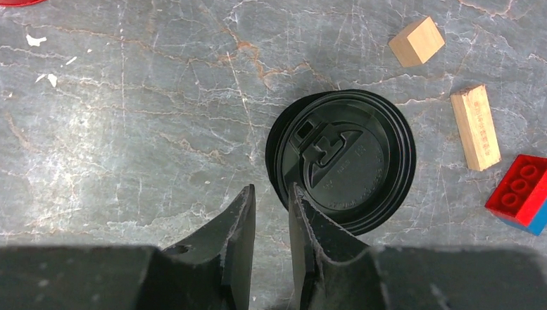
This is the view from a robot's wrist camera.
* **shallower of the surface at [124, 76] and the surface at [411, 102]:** the surface at [124, 76]
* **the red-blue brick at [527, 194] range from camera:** 277 mm
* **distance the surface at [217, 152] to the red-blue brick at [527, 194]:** 284 mm
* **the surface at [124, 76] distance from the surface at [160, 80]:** 23 mm
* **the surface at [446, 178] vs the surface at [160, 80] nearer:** the surface at [160, 80]
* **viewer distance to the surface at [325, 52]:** 239 mm
